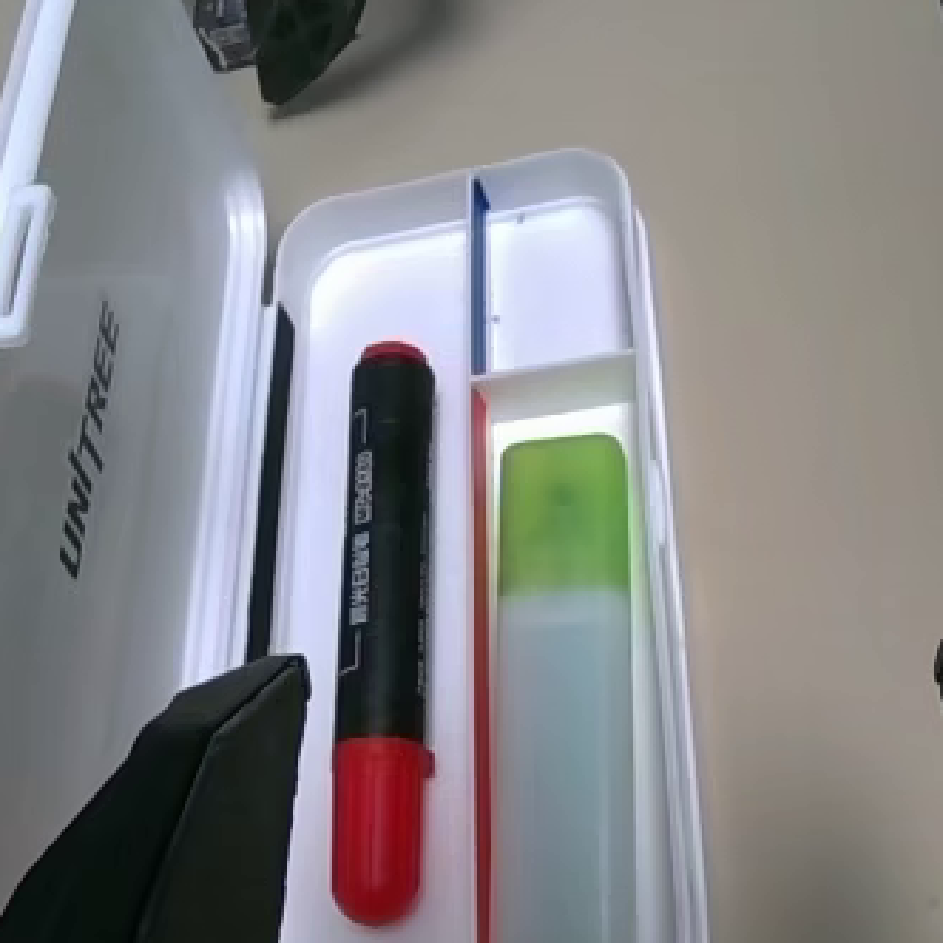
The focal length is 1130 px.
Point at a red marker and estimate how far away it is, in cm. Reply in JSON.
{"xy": [382, 614], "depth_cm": 22.4}
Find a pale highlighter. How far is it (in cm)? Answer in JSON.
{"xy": [563, 700], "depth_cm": 21.8}
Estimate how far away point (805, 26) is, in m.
0.29
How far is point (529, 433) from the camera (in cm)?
25.0
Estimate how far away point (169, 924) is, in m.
0.08
